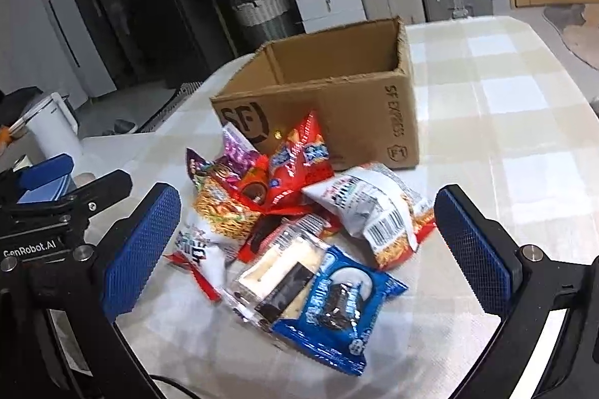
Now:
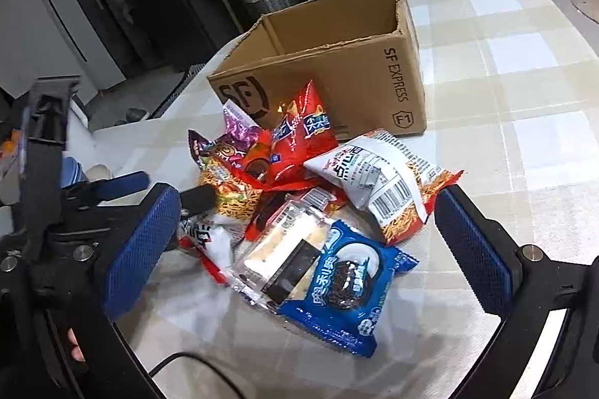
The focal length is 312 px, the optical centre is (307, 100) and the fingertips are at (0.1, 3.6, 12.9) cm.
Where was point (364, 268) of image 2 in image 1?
[357, 291]
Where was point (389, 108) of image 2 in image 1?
[385, 142]
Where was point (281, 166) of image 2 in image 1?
[279, 190]
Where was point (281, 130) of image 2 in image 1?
[282, 156]
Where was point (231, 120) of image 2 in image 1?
[230, 143]
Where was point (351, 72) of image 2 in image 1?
[352, 105]
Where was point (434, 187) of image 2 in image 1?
[425, 219]
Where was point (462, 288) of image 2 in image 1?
[446, 312]
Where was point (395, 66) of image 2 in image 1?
[394, 103]
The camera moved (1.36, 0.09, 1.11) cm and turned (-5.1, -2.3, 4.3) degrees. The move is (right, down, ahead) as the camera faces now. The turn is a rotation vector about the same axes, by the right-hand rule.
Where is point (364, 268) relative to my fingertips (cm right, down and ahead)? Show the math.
In image 1: (357, 291)
Lens distortion: too large to triangulate
Depth ≈ 18.4 cm
Right of the camera ≈ 3.8 cm
Down from the camera ≈ 11.3 cm
Offset = (right, down, depth) − fingertips = (3.8, 11.3, 18.4) − (0.1, 3.6, 12.9) = (3.7, 7.7, 5.5) cm
Would the fingertips close on that exact spot? no
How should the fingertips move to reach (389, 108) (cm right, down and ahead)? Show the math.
In image 1: (385, 142)
Lens distortion: small
Corrected for the turn = (385, 142) rotated by (5.1, 2.3, -4.3) degrees = (400, 108)
Disparity in x = 400 − 389 = 11 px
Pixels from centre = 400 − 307 = 93 px
Depth = (focal length × move right − pixels from centre × move ahead) ÷ disparity = (312 × 1.36 − 93 × 1.11) ÷ 11 = (424.32 − 103.23) ÷ 11 = 321.09 ÷ 11 = 29.2 cm
Right of the camera ≈ 7.9 cm
Down from the camera ≈ 0.8 cm
Offset = (right, down, depth) − fingertips = (7.9, 0.8, 29.2) − (0.1, 3.6, 12.9) = (7.8, -2.8, 16.3) cm
Would the fingertips close on that exact spot? no
